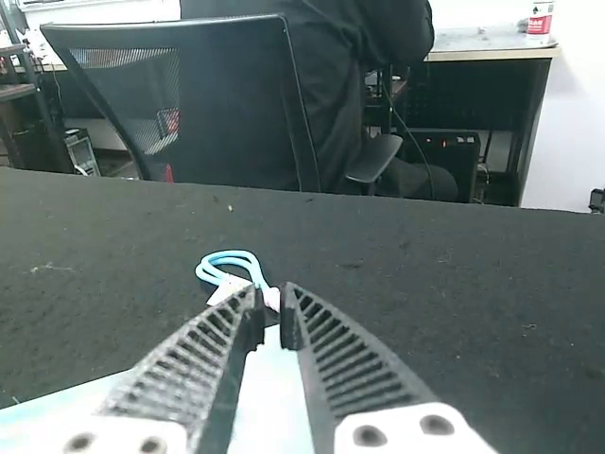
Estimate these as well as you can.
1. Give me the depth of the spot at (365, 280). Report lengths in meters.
0.311 meters
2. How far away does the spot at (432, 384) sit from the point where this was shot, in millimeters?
236 millimeters
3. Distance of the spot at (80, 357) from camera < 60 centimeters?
yes
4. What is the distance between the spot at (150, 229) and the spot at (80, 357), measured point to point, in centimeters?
14.8 centimeters
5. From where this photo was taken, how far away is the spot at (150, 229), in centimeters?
40.1 centimeters
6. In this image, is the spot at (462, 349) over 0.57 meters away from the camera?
no
